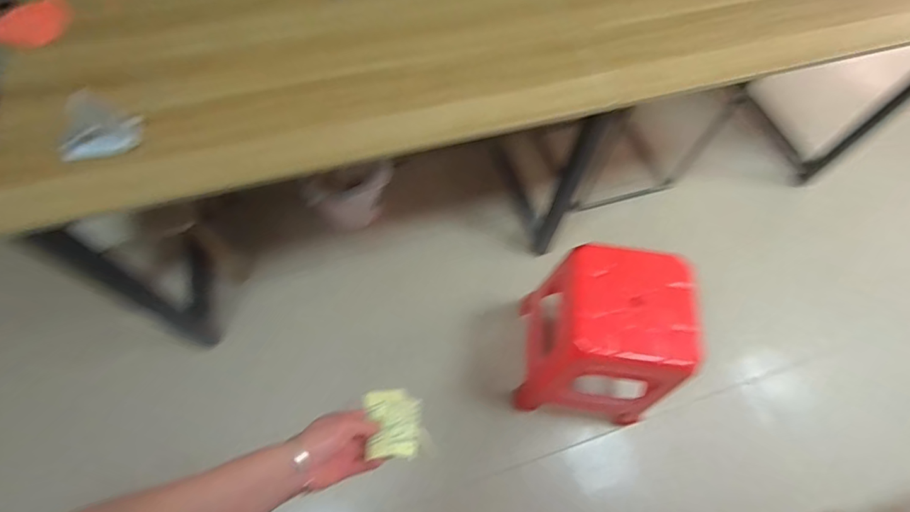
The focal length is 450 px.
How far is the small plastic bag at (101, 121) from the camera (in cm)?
81.2
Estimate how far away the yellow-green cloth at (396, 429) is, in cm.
55.6
